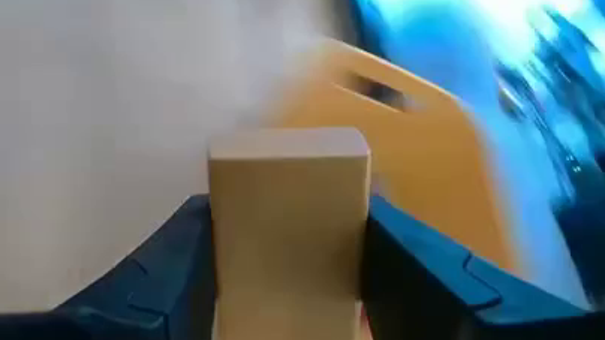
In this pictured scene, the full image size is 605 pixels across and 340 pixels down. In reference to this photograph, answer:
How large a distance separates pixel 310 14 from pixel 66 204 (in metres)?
0.244

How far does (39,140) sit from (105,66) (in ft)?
0.181

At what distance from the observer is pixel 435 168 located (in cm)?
31.2

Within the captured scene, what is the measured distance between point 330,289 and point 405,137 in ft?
0.745

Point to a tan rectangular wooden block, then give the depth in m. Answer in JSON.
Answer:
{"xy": [289, 234], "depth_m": 0.087}

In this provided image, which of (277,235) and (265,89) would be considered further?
(265,89)

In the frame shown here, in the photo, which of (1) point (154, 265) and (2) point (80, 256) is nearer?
(1) point (154, 265)

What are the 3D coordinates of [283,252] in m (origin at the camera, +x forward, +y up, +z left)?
(0.088, -0.015, 0.004)

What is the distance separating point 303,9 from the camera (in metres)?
0.369

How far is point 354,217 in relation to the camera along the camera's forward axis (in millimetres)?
89

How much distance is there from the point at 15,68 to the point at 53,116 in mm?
28

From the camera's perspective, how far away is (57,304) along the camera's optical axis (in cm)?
18.9

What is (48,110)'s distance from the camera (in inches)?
8.35

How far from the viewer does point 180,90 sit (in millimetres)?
267

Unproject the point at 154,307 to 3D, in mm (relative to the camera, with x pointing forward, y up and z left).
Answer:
(61, -17, 19)

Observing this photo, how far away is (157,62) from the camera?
0.263 metres

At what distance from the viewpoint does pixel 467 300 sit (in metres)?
0.066

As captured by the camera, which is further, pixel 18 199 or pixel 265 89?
pixel 265 89
